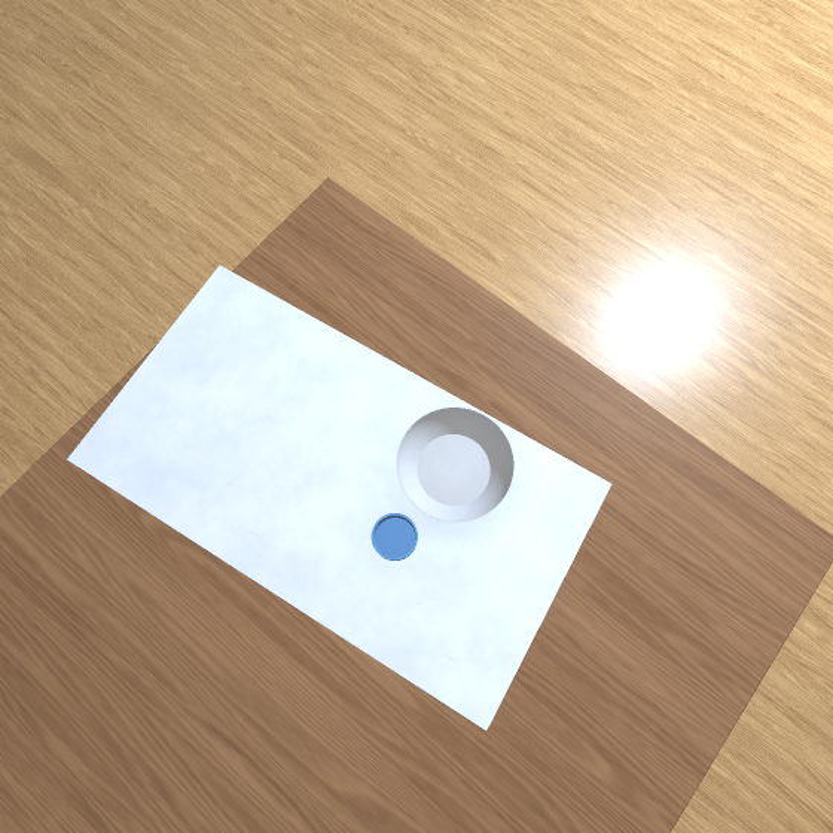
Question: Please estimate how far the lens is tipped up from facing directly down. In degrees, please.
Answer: 17

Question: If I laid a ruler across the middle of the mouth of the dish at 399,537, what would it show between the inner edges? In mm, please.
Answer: 46

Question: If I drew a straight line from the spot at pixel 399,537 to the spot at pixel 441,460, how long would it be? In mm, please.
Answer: 100

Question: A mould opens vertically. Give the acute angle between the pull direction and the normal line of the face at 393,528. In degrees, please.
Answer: 1

